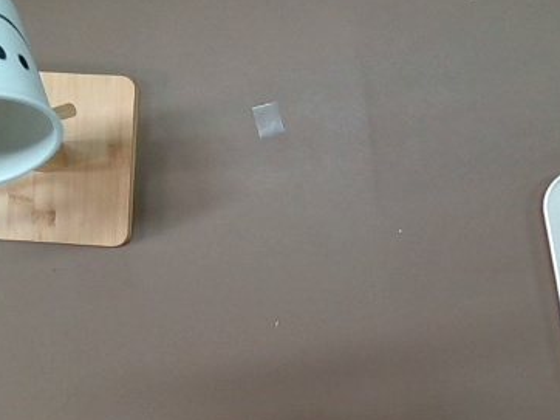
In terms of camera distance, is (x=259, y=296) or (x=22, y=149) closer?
(x=22, y=149)

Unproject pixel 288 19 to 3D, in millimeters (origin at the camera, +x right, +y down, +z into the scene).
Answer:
(9, -177, 573)

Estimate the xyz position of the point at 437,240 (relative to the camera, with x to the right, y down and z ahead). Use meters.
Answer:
(0.148, 0.029, 0.556)

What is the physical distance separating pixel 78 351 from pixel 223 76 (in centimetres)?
29.7

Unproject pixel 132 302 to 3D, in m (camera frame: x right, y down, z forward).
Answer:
(-0.141, 0.089, 0.577)

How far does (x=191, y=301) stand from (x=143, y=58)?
0.234 meters

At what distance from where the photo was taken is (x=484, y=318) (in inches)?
21.68

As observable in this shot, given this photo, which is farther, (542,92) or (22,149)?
(542,92)

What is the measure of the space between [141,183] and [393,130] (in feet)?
0.798

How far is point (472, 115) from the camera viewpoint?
1.828ft

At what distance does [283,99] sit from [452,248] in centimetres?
21.1

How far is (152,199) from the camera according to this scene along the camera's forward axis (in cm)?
57.8

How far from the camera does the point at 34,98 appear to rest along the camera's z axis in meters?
0.333

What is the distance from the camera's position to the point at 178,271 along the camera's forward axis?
0.574m

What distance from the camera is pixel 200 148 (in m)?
0.576

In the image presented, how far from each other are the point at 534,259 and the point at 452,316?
0.093 metres

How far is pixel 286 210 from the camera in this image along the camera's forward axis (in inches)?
22.37

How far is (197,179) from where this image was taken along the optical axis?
1.888 ft

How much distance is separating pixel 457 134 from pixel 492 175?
5.1 cm

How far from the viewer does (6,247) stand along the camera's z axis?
588 mm

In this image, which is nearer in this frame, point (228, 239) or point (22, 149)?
point (22, 149)
